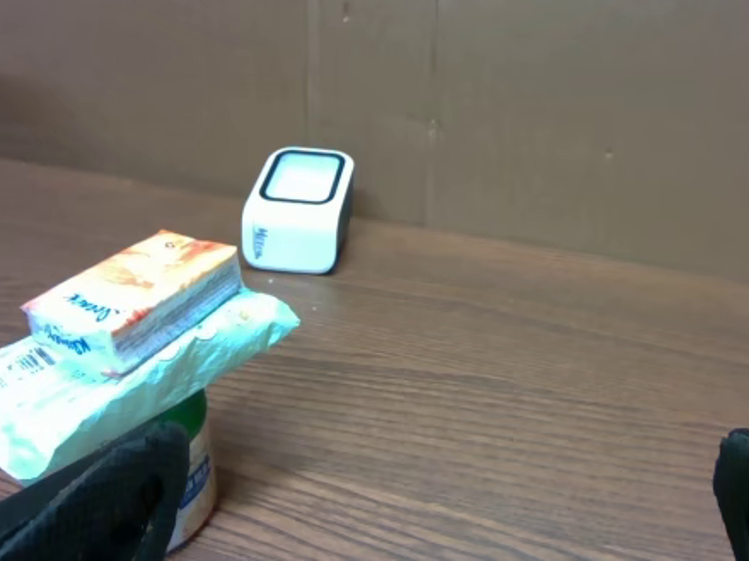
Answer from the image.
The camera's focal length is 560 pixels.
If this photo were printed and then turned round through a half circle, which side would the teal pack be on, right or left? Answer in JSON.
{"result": "right"}
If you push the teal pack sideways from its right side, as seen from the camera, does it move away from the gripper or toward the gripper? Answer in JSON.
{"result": "away from the gripper"}
